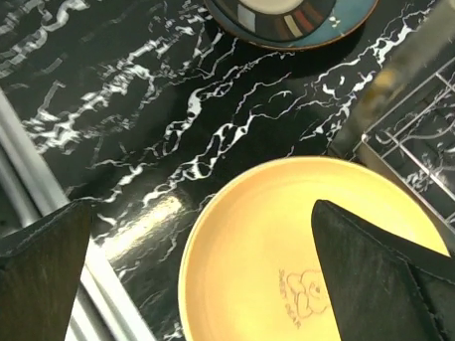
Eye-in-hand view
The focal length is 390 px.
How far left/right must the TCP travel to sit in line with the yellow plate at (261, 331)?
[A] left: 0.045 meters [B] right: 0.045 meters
B
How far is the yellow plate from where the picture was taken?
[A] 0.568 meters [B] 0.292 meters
B
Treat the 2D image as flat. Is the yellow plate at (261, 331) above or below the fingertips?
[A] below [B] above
A
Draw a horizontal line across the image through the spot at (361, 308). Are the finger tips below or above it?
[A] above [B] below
A
